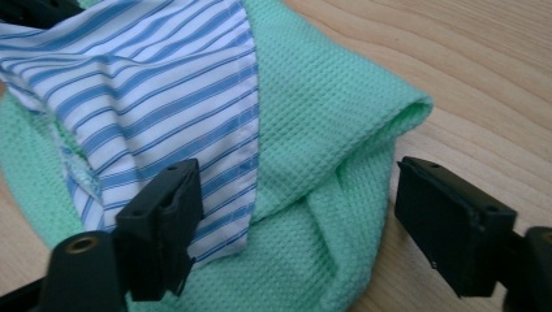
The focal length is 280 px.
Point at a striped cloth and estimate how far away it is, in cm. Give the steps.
Location: (137, 74)
Edge pixels: (52, 133), (257, 133)
Span in pixels = 257 - 52 = 205 px
True span ~ 8.2 cm
Distance = focal length * true span / span in pixels = 280 * 8.2 / 205 = 11.2 cm
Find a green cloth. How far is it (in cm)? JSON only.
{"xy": [340, 107], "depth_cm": 10.1}
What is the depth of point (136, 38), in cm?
13.0
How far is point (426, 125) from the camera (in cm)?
11.8
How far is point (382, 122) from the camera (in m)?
0.094
